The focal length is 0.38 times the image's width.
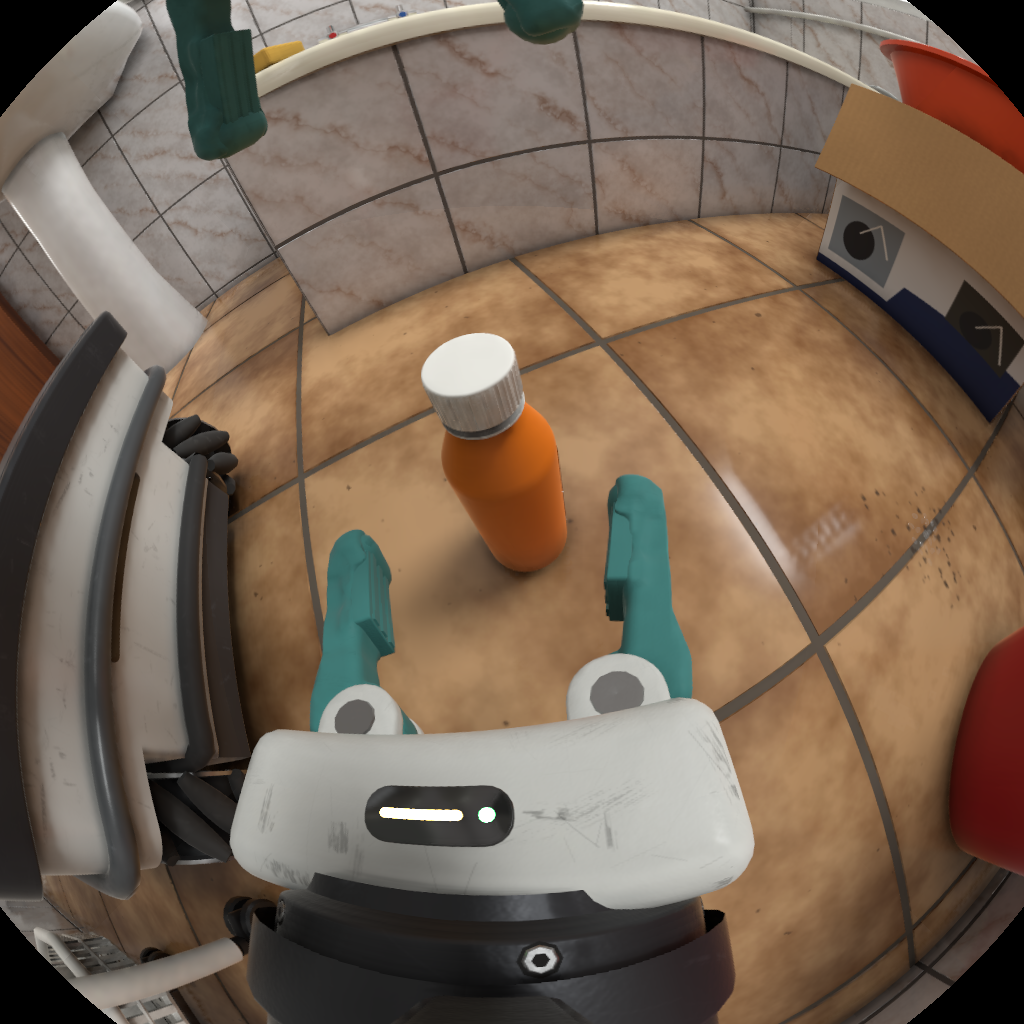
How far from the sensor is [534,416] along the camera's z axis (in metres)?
0.167

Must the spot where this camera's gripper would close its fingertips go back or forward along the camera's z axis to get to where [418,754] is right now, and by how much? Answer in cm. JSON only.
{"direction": "back", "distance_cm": 7.9}

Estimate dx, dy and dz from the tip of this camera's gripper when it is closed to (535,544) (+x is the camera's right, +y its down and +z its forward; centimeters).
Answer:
(2.0, 1.3, 10.0)

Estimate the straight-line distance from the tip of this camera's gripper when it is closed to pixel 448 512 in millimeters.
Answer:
177

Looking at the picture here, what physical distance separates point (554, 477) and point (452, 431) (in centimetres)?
5.8

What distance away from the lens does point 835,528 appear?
0.753ft

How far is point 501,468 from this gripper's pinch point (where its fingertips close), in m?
0.045

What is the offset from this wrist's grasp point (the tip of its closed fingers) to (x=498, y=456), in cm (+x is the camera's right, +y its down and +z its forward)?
(0.1, -2.8, 3.5)

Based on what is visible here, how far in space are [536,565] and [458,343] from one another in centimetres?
15.4

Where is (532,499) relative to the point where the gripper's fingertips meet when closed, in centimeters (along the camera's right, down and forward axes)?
(1.6, -1.1, 5.7)

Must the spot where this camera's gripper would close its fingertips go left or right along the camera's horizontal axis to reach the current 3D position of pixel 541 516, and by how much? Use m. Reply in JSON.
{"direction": "right", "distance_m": 0.022}

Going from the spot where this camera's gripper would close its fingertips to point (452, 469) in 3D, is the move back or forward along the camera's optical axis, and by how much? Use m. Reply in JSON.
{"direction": "forward", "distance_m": 0.048}

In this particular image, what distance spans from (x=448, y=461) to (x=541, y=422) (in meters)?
0.045

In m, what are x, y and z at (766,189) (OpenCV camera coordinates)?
(0.473, -0.599, 0.433)

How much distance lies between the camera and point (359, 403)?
14.74 inches

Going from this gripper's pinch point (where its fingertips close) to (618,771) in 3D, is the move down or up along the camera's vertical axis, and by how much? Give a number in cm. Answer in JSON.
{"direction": "down", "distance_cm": 2.4}

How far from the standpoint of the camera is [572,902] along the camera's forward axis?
2.5 centimetres

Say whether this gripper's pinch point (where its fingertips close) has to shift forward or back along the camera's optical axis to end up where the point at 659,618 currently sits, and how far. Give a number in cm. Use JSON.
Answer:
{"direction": "back", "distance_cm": 5.0}

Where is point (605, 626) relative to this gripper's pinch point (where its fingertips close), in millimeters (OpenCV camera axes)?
(66, 67, 114)

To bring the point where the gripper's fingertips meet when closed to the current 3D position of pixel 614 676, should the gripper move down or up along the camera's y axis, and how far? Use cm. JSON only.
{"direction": "down", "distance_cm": 2.3}
